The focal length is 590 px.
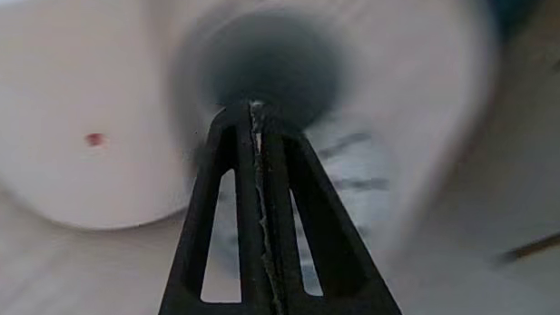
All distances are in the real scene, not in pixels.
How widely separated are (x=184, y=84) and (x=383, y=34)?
24.8 cm

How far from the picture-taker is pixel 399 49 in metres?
0.511

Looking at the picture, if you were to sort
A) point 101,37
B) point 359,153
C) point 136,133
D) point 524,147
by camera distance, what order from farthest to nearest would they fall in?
point 524,147 > point 359,153 > point 136,133 > point 101,37

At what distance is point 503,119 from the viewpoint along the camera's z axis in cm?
133.0

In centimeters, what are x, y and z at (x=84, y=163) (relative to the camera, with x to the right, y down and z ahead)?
(-11.4, 0.3, 33.4)

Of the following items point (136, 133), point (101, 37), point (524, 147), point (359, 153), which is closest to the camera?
point (101, 37)

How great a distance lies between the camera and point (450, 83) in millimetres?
493

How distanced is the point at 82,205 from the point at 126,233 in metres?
0.059

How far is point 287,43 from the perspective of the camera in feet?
1.083

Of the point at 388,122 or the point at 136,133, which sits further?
the point at 388,122

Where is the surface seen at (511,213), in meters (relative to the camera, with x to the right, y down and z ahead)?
(0.448, 0.109, 1.232)

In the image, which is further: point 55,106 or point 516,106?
point 516,106

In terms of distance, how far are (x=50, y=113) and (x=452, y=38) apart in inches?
13.93

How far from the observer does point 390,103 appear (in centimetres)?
48.4

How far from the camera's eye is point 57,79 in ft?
0.865

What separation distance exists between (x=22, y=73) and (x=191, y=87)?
0.330 feet

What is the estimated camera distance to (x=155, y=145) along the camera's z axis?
0.345 m

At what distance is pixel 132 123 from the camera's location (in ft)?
1.042

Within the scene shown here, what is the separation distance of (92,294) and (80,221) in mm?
53

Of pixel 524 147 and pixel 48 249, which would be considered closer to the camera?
pixel 48 249

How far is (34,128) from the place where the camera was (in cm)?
29.6

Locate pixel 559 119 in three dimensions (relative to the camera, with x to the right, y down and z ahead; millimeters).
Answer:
(580, -82, 1328)

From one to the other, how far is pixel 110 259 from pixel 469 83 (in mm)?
312
